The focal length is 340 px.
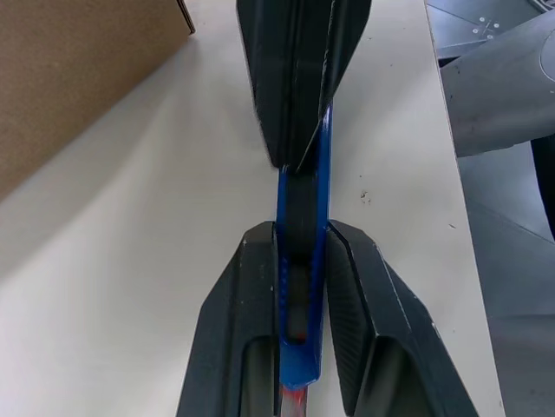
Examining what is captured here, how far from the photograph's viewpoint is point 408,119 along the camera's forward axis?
4.91 inches

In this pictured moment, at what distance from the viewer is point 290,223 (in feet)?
0.316

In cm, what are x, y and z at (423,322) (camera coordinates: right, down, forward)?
(2.7, 2.1, 6.4)

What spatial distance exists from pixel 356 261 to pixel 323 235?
0.079 ft

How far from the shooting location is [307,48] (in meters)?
0.080

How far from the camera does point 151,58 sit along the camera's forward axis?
0.428 feet

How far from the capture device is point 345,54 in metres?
0.081

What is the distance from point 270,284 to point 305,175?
0.132ft

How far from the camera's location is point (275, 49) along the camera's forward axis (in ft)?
0.267

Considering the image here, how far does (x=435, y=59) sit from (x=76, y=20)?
4.88 inches

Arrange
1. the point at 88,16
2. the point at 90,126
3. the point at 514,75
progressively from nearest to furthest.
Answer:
the point at 88,16, the point at 90,126, the point at 514,75

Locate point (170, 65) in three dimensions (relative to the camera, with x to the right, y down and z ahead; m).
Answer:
(-0.045, -0.061, 0.143)

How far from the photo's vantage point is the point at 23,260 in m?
0.132

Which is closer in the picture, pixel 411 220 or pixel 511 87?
pixel 411 220

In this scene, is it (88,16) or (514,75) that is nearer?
(88,16)

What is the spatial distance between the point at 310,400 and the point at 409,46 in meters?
0.133

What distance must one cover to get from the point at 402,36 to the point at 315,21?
0.076 meters

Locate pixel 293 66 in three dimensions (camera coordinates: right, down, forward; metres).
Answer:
(0.004, -0.035, 0.082)

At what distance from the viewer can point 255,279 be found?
0.069 metres

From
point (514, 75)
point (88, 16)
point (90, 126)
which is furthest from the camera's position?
point (514, 75)

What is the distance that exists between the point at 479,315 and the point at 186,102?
0.423 feet

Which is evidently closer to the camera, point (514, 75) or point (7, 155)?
point (7, 155)

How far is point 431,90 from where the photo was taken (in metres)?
0.127
